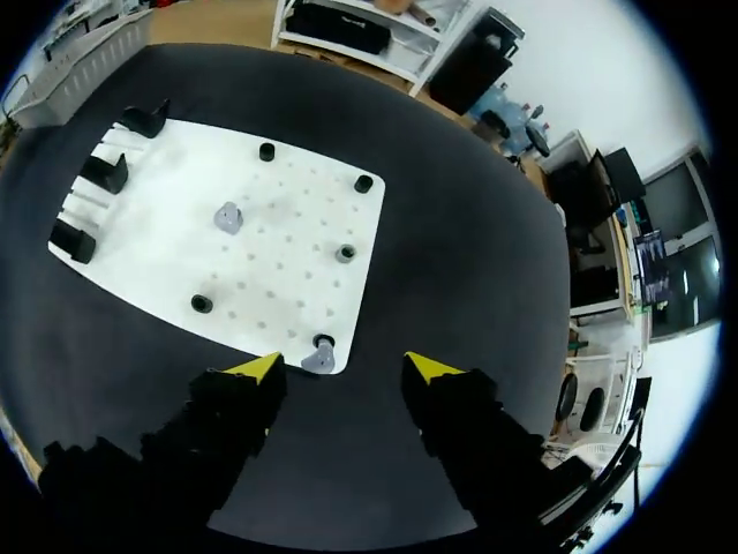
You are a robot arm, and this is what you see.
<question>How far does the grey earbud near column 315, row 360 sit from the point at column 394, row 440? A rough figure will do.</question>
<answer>109 mm</answer>
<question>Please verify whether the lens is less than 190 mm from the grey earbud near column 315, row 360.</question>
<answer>Yes</answer>
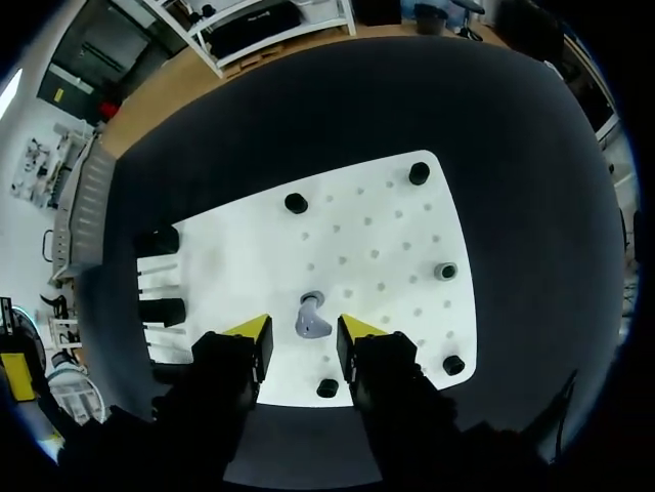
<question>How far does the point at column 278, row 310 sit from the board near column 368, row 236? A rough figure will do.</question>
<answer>74 mm</answer>
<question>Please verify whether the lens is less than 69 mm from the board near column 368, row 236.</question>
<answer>No</answer>
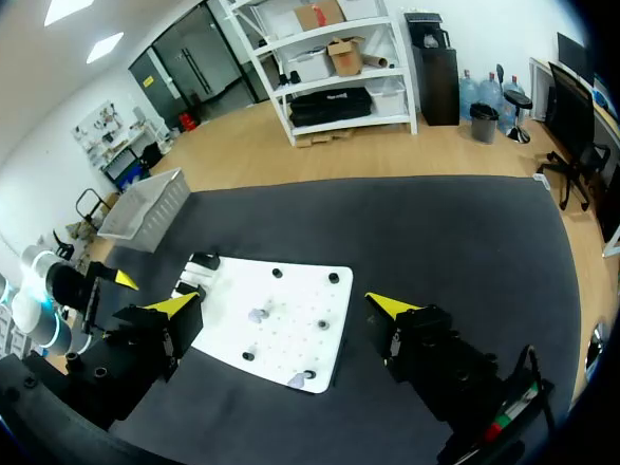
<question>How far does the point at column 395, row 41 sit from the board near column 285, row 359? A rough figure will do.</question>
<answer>2140 mm</answer>
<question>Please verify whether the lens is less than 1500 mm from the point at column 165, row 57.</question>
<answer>No</answer>
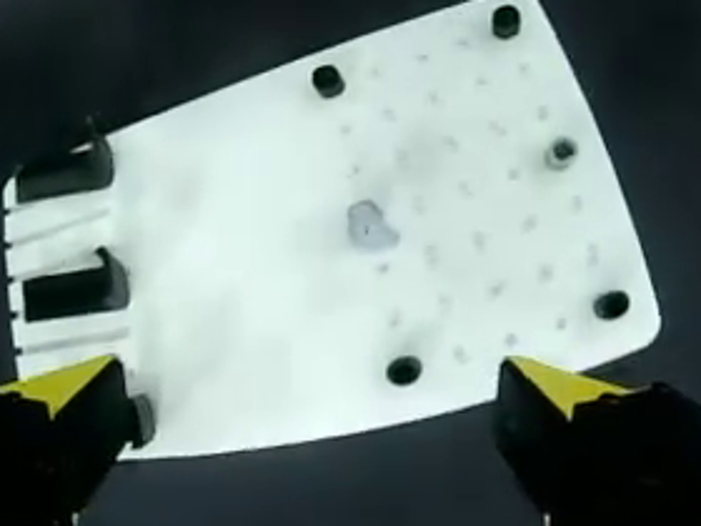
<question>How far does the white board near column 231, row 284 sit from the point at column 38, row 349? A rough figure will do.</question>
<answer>120 mm</answer>
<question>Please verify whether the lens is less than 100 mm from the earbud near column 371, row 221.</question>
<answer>No</answer>
